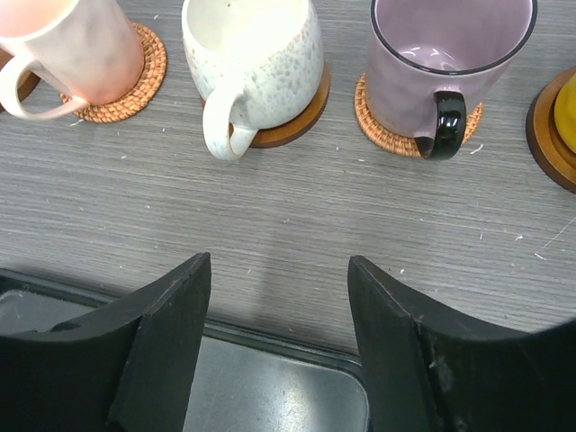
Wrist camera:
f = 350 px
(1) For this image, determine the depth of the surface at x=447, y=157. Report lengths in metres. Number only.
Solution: 0.209
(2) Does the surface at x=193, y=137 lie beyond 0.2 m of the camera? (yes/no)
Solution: yes
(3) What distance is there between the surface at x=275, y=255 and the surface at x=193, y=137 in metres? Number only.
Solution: 0.126
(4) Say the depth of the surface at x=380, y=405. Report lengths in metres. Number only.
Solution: 0.103
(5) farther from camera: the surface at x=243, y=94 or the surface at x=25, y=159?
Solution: surface at x=25, y=159
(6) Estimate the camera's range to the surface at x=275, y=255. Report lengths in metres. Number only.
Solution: 0.271
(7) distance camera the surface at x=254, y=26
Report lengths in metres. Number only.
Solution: 0.250
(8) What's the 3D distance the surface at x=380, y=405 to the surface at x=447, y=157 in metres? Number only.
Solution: 0.156
